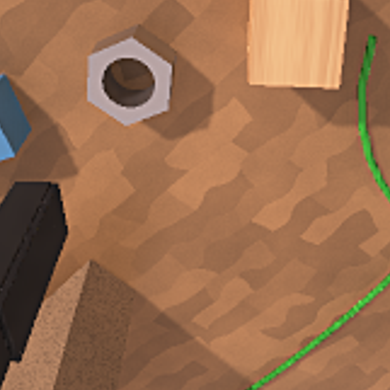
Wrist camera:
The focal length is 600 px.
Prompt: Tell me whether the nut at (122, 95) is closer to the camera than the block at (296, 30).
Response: No

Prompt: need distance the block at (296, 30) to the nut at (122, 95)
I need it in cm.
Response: My estimate is 8.1 centimeters.

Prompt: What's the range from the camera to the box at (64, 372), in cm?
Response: I'd say 23.8 centimeters.

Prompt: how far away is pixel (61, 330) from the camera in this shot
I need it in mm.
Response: Roughly 264 millimeters from the viewpoint.

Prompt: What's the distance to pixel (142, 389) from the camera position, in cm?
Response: 35.3 centimeters.

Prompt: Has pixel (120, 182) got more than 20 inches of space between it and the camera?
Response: No

